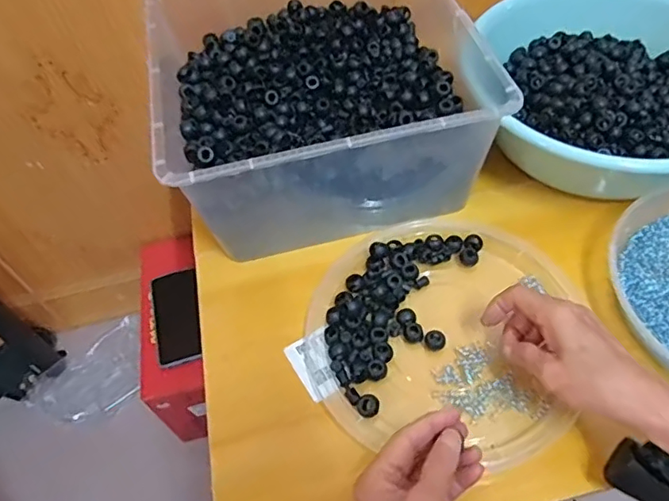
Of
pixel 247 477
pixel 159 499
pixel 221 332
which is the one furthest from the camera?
pixel 159 499

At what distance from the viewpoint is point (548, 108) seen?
0.553m

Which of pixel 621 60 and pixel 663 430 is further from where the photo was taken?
pixel 621 60

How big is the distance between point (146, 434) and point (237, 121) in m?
0.686

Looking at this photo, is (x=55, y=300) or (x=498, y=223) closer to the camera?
(x=498, y=223)

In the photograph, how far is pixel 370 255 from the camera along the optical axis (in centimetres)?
51.8

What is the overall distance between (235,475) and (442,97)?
0.386 meters

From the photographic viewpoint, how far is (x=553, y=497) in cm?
40.1

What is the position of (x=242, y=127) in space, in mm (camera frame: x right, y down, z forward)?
(-85, -114, 520)

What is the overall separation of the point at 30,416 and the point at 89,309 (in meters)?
0.207

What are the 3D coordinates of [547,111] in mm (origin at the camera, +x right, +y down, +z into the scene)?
(217, -142, 553)

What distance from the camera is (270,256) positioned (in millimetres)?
538

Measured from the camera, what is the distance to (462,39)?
0.524 meters

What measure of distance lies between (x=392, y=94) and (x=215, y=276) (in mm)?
253

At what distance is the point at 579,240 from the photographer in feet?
1.737

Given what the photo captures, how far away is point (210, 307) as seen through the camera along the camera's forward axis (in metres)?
0.511

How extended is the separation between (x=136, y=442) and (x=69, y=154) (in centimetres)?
50.2

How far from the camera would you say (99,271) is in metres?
0.995

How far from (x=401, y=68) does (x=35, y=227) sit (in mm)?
622

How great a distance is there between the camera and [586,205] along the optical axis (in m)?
0.542

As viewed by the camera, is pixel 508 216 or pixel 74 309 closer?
pixel 508 216

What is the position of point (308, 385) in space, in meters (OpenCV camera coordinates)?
(-0.021, 0.113, 0.462)

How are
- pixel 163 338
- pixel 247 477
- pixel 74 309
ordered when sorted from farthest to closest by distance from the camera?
pixel 74 309 > pixel 163 338 > pixel 247 477
